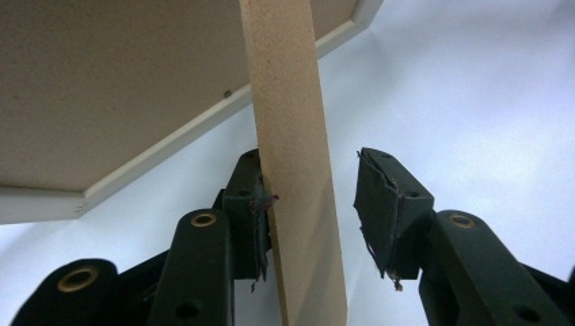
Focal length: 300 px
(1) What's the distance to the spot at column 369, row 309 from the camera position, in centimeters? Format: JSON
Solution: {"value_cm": 15.2}
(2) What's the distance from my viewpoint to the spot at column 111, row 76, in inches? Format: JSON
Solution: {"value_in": 4.9}
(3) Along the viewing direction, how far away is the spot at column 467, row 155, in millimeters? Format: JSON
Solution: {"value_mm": 178}
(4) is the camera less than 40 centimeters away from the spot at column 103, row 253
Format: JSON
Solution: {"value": true}
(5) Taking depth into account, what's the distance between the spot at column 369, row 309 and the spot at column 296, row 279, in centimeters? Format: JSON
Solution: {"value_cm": 8.6}
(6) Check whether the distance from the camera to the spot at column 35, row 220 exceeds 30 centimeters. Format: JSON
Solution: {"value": false}
